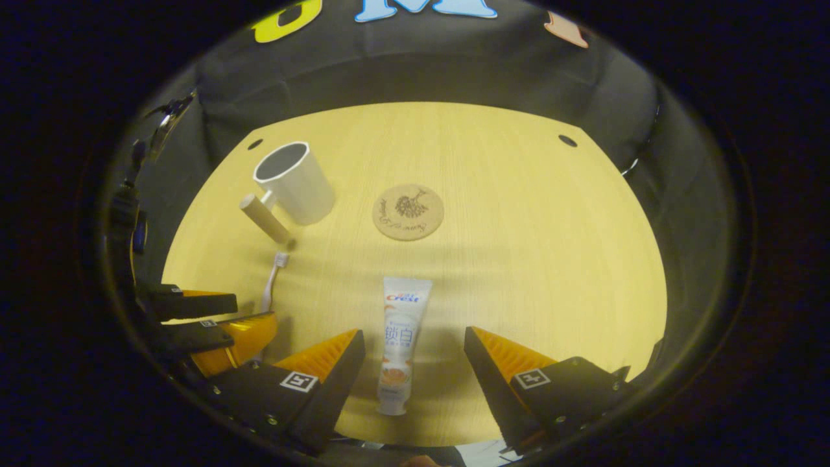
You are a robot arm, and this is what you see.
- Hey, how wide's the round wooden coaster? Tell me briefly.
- Approximately 9.6 cm.
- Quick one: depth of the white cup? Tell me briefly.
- About 18.8 cm.
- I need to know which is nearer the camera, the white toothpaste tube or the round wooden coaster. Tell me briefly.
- The white toothpaste tube is closer to the camera.
